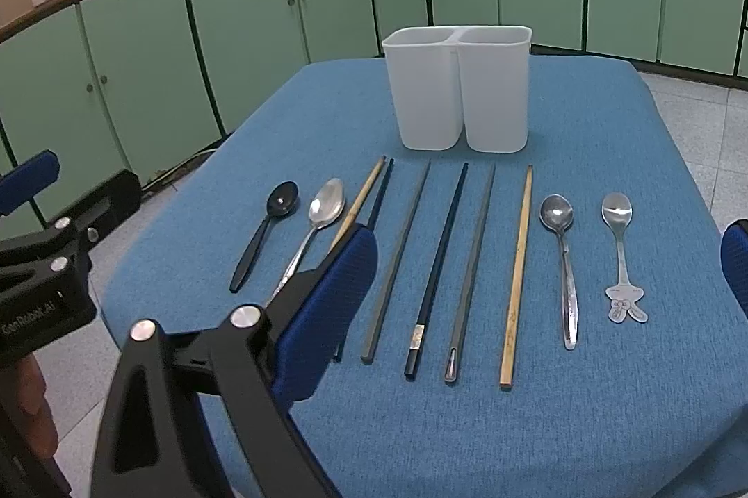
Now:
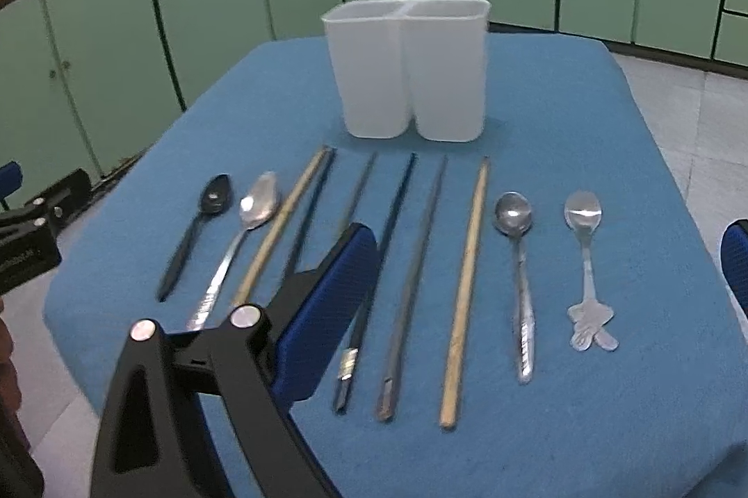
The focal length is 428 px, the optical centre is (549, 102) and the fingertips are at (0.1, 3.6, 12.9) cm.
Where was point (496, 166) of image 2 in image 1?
[539, 173]
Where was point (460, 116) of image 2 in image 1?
[507, 130]
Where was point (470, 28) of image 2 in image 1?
[516, 53]
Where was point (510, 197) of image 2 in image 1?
[553, 199]
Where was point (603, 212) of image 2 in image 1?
[634, 211]
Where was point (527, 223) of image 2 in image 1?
[569, 220]
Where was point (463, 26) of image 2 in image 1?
[509, 51]
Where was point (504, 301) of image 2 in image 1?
[551, 284]
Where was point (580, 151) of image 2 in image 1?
[613, 160]
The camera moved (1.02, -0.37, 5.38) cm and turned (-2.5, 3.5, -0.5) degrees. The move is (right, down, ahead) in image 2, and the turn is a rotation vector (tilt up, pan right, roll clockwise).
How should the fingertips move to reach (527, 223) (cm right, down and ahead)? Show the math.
Match in image 1: (569, 220)
Lens distortion: small
Corrected for the turn = (569, 220) rotated by (2.5, -3.5, 0.5) degrees = (542, 200)
Shift in y = 200 - 223 = -23 px
Pixels from centre = 200 - 102 = 98 px
Depth = (focal length · move down - pixels from centre · move ahead) / shift = (428 · (-0.37) - 98 · 5.38) / (-23) = (-158.36 - 527.24) / (-23) = -685.6 / (-23) = 29.8 cm
Right of the camera ≈ -1.6 cm
Down from the camera ≈ 8.7 cm
From the fingertips = (right, down, depth) - fingertips = (-1.6, 8.7, 29.8) - (0.1, 3.6, 12.9) = (-1.7, 5.1, 16.9) cm
Between the fingers? no
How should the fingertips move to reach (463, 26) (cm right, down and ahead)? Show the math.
Match in image 1: (509, 51)
Lens distortion: too large to triangulate
Depth by eye ≈ 34.2 cm
Right of the camera ≈ -7.1 cm
Down from the camera ≈ -6.2 cm
From the fingertips = (right, down, depth) - fingertips = (-7.1, -6.2, 34.2) - (0.1, 3.6, 12.9) = (-7.2, -9.8, 21.3) cm
Between the fingers? no
